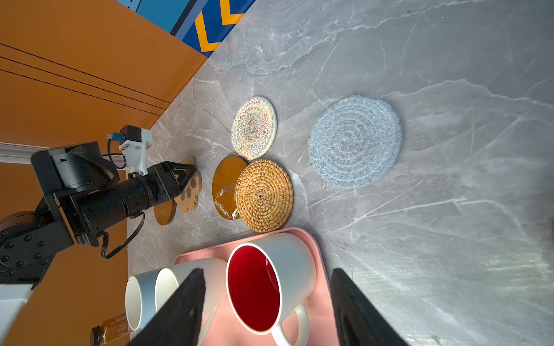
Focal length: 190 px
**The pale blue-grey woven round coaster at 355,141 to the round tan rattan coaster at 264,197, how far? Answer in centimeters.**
About 15.0 centimeters

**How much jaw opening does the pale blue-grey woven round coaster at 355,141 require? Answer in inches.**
About 4.1 inches

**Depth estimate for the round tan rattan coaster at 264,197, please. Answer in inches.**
About 11.9 inches

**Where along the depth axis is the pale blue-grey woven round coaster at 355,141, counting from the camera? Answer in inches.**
About 9.1 inches

